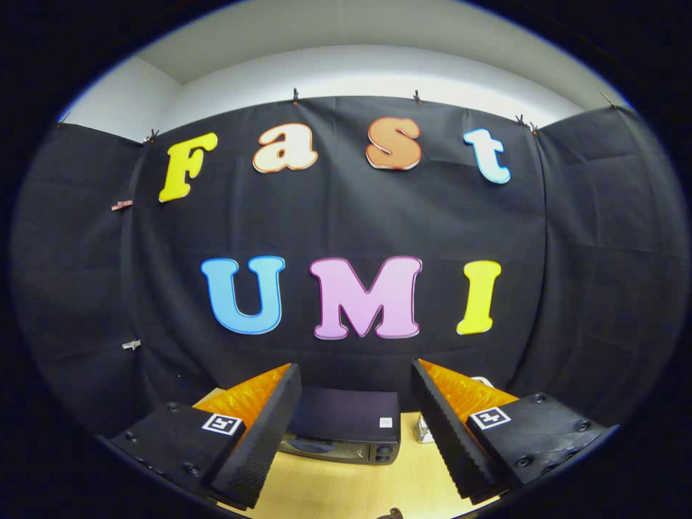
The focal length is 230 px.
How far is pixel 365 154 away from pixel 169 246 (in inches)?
34.69

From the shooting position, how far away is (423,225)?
72.6cm

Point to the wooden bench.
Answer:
(357,489)

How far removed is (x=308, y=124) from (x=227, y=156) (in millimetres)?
343

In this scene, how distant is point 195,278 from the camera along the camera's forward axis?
769 mm

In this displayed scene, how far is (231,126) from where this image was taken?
2.394 ft

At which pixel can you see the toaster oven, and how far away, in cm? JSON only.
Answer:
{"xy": [344, 432], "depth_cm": 40.7}

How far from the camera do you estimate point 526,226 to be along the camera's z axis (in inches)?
27.70

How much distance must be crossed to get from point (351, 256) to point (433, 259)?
271 millimetres

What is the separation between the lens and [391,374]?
74.6 centimetres

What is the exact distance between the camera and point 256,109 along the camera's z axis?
725 millimetres

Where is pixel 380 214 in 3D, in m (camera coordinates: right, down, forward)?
(0.112, -0.167, 0.731)

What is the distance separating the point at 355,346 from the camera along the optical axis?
2.459 ft

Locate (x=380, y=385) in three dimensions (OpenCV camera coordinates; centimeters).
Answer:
(12.7, 54.6, 74.9)

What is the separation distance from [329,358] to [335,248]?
44.6cm

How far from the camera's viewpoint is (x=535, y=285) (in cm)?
71.0
